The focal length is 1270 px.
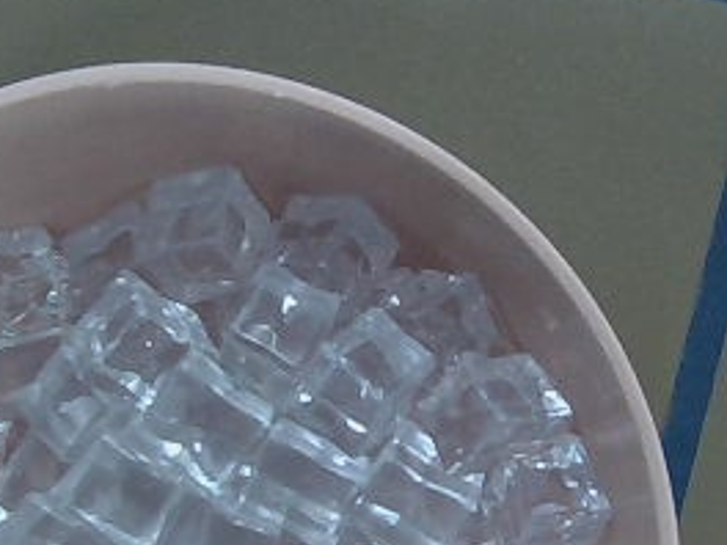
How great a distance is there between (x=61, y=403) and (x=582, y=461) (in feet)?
0.40

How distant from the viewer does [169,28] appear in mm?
349

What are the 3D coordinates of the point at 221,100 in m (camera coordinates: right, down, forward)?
(-0.028, -0.033, 0.254)

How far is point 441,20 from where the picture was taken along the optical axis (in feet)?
1.12

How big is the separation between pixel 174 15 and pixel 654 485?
0.614 feet

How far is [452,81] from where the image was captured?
341 millimetres

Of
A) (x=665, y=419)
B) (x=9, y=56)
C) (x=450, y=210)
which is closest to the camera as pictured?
(x=450, y=210)

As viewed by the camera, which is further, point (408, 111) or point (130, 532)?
point (408, 111)

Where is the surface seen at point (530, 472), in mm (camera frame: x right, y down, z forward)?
(37, 45, 281)

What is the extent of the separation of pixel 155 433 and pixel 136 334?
2.3cm

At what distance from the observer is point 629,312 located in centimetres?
33.4

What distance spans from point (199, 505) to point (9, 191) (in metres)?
0.08

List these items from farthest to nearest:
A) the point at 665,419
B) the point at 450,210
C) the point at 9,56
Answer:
the point at 9,56 > the point at 665,419 > the point at 450,210

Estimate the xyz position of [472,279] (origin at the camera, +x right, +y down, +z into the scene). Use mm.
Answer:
(25, 2, 288)

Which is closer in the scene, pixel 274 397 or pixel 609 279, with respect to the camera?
pixel 274 397

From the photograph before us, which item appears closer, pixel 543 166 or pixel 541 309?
pixel 541 309

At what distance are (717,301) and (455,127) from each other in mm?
82

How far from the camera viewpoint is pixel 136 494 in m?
0.28

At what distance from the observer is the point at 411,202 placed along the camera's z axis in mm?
275

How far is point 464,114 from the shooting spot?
0.34 metres

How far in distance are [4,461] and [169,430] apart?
0.148ft

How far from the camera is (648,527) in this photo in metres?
0.24

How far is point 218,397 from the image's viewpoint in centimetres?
28.3
